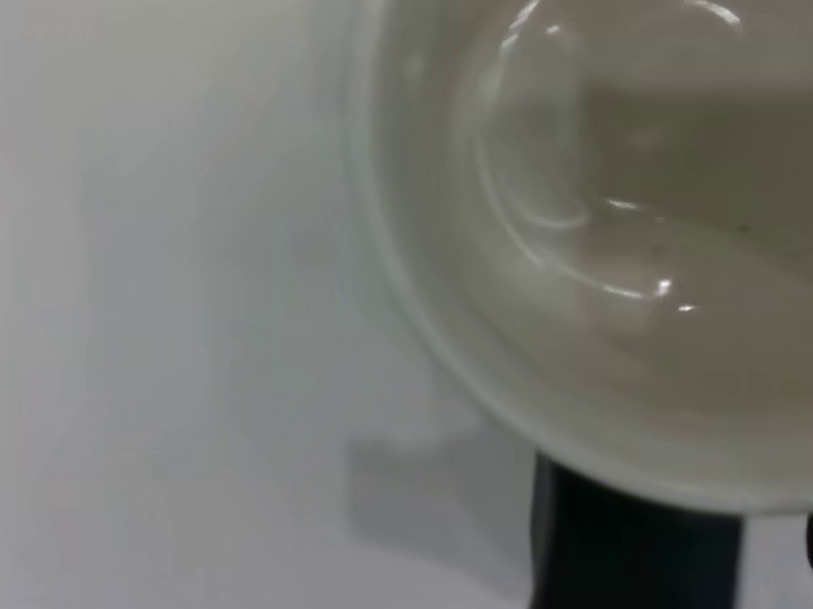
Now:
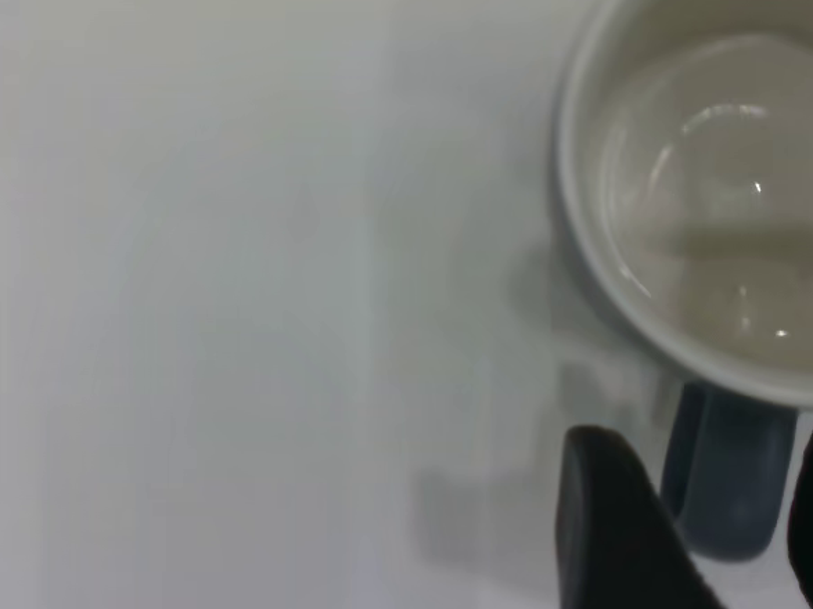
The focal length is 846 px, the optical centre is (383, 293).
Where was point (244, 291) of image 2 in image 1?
out of view
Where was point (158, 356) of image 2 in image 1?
out of view
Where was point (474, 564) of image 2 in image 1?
[336, 173]
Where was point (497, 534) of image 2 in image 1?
[362, 131]
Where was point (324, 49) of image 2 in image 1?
out of view
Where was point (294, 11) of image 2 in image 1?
out of view
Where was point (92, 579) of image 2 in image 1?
out of view
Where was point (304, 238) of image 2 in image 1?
out of view
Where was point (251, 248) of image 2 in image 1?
out of view
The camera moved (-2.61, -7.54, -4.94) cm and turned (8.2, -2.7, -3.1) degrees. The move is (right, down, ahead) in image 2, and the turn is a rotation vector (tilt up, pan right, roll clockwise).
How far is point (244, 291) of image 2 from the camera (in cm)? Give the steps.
Match in image 1: out of view, so can't triangulate
Estimated depth: about 25.8 cm
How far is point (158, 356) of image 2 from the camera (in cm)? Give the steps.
Match in image 1: out of view, so can't triangulate
Estimated depth: about 26.4 cm
